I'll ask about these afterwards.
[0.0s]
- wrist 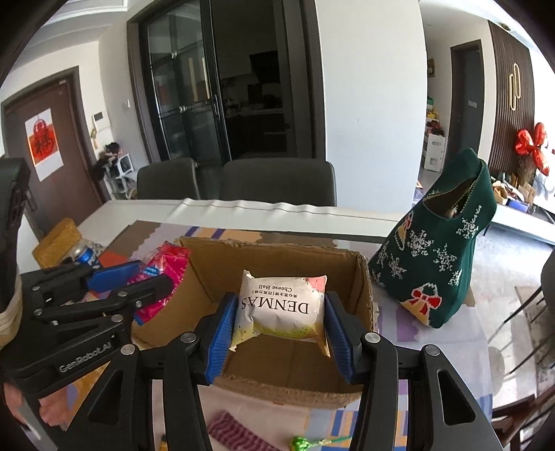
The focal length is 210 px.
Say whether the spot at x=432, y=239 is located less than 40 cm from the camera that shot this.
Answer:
yes
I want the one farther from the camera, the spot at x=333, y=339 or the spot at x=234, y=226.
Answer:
the spot at x=234, y=226
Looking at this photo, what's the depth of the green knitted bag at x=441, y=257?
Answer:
roughly 21.9 cm
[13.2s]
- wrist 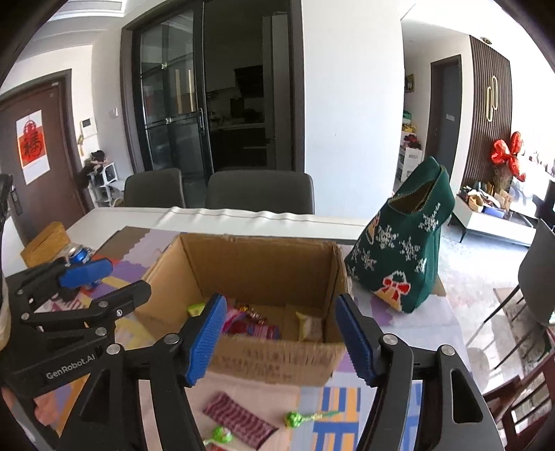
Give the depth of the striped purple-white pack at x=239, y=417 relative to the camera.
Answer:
roughly 20.1 cm
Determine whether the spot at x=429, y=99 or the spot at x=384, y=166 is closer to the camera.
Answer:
the spot at x=384, y=166
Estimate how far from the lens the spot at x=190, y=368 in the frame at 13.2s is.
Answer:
roughly 6.2 cm
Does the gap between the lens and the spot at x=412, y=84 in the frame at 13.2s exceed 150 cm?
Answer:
yes
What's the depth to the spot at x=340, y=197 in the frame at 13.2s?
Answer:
roughly 136.1 cm
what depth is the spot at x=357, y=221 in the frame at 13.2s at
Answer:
roughly 60.6 cm
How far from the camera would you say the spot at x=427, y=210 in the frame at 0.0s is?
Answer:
roughly 21.2 cm
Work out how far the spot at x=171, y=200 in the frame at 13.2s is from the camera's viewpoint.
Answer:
roughly 81.8 cm
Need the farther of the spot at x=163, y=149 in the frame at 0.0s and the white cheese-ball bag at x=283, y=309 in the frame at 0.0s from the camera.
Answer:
the spot at x=163, y=149 in the frame at 0.0s
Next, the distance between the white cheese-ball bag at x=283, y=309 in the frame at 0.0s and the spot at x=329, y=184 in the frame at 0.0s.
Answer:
roughly 53.3 cm
